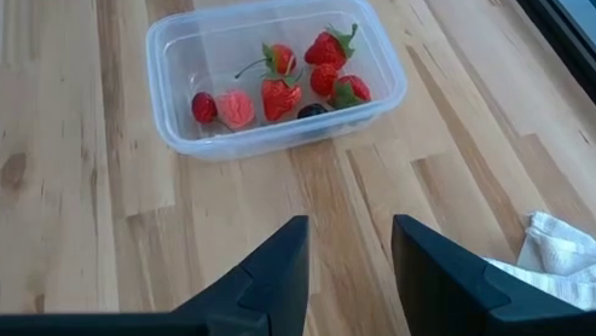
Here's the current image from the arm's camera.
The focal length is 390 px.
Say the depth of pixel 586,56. Roughly 34.8 centimetres
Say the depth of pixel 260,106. Roughly 32.4 centimetres
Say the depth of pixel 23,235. Roughly 27.0 centimetres
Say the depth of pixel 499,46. Roughly 36.8 centimetres
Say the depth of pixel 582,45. Roughly 35.5 centimetres
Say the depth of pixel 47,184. Roughly 28.8 centimetres
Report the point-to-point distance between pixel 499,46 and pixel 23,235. Roughly 42.4 centimetres
